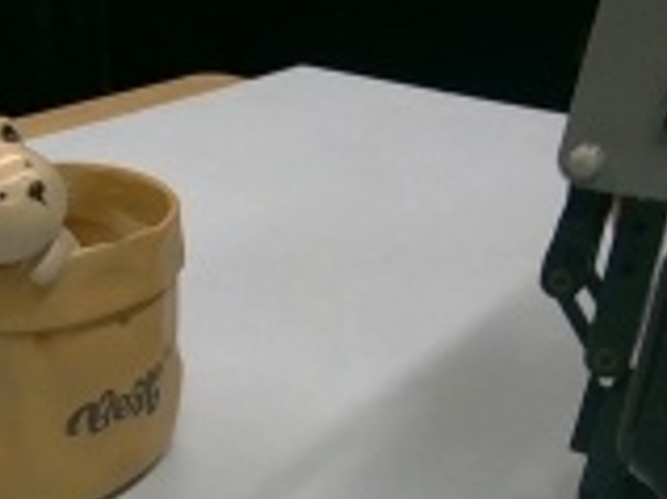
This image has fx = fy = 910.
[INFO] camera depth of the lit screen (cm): No lit screen in this image.
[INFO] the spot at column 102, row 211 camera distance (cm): 26.8
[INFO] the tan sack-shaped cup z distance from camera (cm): 20.8
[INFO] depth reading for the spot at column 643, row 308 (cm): 24.0
